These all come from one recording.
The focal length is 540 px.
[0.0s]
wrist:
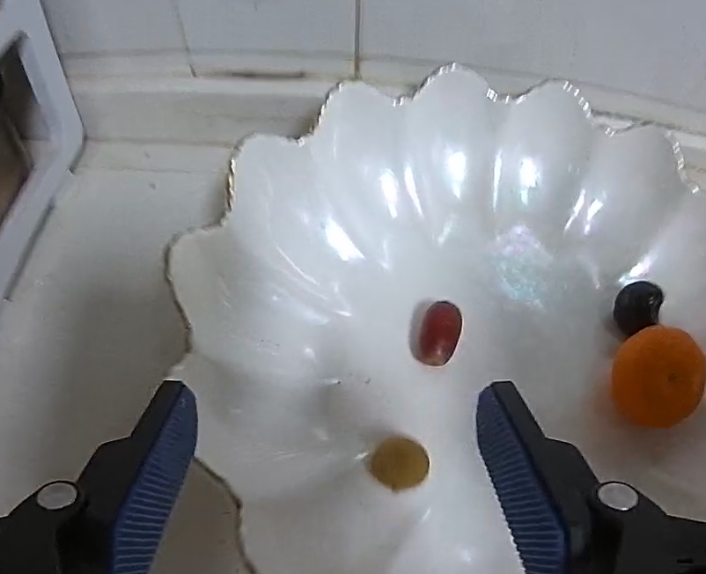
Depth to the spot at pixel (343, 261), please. about 26.2 cm
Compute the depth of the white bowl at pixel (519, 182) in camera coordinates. about 28.8 cm
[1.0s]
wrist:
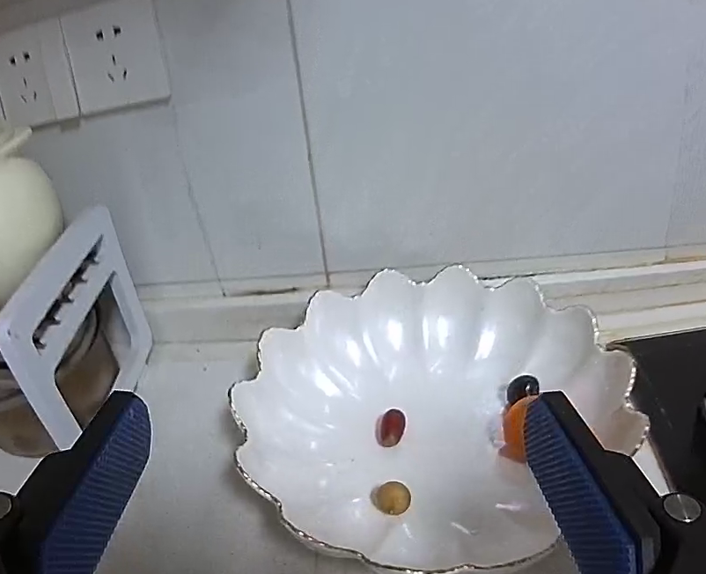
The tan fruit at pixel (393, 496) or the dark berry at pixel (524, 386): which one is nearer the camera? the tan fruit
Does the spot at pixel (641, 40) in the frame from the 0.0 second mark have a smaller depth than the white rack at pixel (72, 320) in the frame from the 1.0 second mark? yes
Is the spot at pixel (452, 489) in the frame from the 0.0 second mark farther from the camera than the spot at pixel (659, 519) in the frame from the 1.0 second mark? yes
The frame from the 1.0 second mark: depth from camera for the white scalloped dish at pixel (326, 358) about 44.1 cm
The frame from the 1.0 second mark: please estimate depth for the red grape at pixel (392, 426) about 39.7 cm
